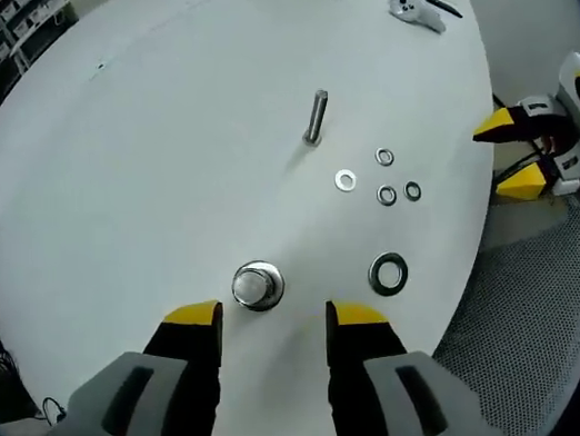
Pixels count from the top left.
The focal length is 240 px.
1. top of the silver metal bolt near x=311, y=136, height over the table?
Roughly 60 millimeters.
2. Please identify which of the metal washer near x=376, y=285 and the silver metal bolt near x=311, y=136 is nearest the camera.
The metal washer.
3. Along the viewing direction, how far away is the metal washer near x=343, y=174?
Roughly 198 millimeters.
